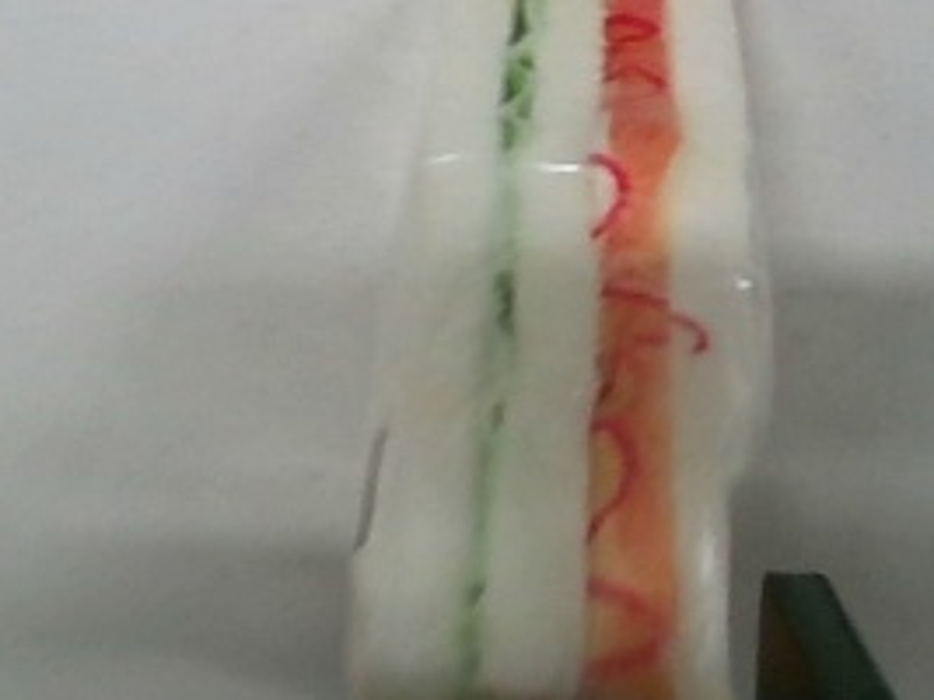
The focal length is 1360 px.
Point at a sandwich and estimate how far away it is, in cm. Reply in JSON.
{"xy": [554, 390], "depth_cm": 18.0}
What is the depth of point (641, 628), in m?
0.169
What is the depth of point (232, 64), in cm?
25.5
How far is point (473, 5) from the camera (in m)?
0.224
